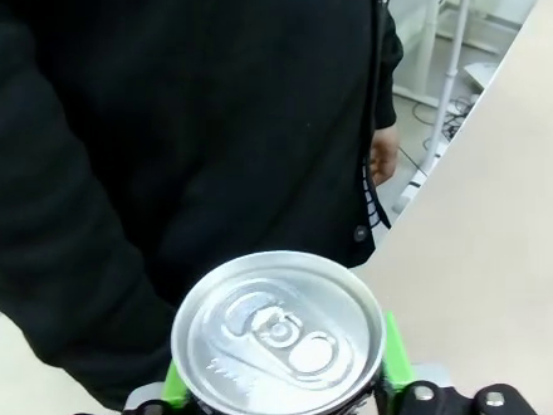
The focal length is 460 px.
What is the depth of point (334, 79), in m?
0.267
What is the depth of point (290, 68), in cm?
24.2
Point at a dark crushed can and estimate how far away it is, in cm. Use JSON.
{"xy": [279, 336], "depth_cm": 10.8}
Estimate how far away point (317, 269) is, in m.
0.118
